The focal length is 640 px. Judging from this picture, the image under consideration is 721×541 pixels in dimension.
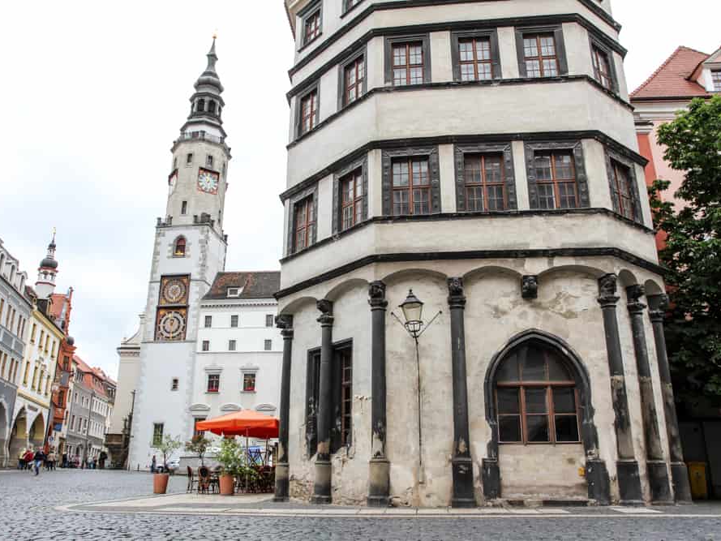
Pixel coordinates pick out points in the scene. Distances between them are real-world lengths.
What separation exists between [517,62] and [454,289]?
648 cm

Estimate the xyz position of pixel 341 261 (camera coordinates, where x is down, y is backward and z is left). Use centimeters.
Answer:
(-22, -1621, 47)

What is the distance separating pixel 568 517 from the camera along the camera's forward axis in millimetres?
10729

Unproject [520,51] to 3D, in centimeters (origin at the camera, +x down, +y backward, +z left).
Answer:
(-572, -1689, -417)

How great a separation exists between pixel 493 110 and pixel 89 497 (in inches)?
583

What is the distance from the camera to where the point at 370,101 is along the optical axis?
1687 centimetres

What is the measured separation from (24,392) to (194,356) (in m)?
14.0

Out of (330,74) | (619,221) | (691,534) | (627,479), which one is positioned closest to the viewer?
(691,534)

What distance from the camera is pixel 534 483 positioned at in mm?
13359

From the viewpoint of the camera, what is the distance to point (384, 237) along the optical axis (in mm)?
15386

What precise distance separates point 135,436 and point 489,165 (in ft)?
160

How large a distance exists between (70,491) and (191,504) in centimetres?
824

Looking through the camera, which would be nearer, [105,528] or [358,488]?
[105,528]

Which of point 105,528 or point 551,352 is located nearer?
point 105,528

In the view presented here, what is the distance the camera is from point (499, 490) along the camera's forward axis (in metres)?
13.2

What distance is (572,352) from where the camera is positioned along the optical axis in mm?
14213

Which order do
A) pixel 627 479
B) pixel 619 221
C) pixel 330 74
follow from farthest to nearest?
pixel 330 74 > pixel 619 221 > pixel 627 479

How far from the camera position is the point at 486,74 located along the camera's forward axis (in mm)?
16868

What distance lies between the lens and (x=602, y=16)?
18.3 m

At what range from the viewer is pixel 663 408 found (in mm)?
14903

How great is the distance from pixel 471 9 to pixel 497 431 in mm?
11081

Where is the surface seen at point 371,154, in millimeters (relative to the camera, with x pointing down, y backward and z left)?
(-2936, -16277, -265)

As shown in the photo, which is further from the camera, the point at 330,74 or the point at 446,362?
the point at 330,74
